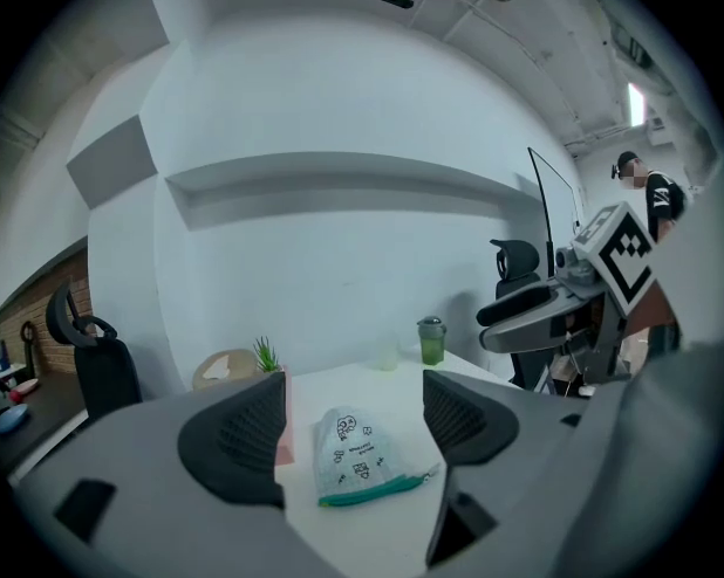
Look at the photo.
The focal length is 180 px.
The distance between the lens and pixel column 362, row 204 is 663 millimetres.
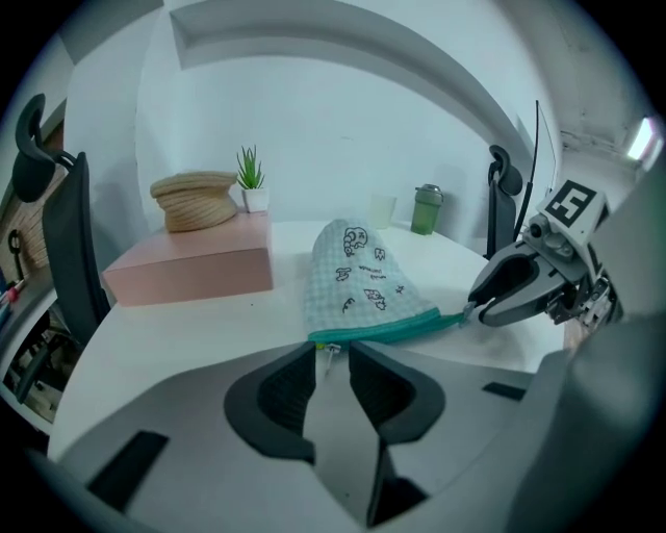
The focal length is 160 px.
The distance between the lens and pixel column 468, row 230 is 865 millimetres.
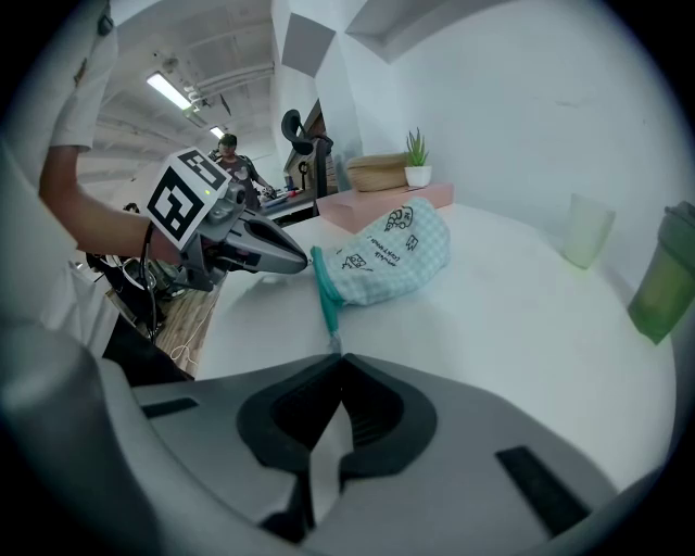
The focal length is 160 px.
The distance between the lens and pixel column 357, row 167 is 357 millimetres.
